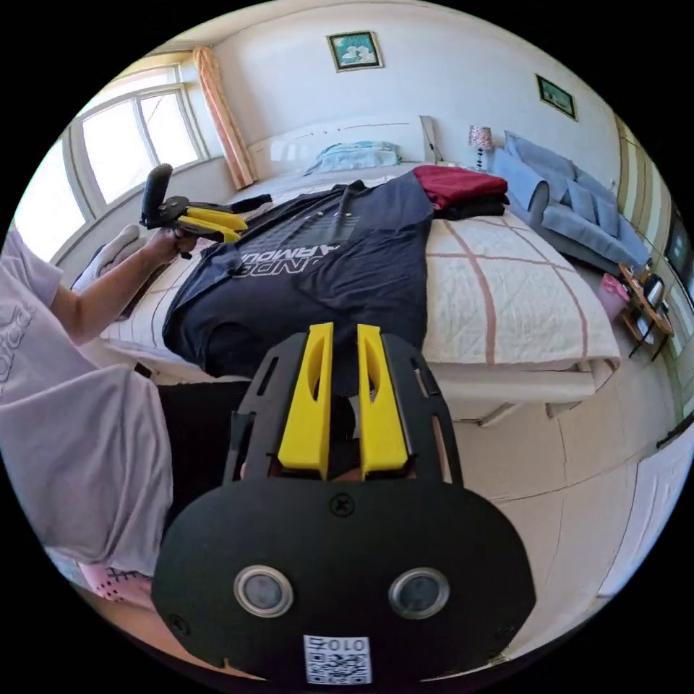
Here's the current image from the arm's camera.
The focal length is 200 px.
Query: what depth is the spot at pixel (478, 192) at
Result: roughly 0.378 m
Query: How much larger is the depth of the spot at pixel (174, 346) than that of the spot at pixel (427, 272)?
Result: roughly 0.103 m
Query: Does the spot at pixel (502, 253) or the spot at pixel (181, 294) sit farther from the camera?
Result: the spot at pixel (181, 294)
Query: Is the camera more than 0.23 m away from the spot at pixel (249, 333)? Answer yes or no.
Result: yes
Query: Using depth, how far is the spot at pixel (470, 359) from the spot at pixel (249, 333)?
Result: roughly 0.357 m
